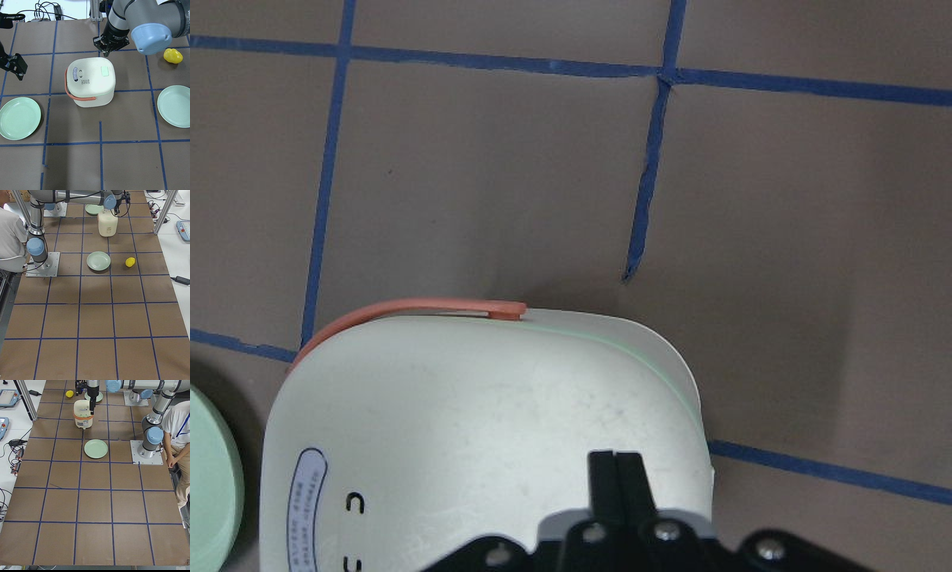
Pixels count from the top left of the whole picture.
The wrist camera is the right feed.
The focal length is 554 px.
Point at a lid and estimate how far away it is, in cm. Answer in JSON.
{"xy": [488, 441], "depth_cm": 20.2}
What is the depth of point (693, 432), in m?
0.21
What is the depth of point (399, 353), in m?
0.21
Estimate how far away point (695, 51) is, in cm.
36.5
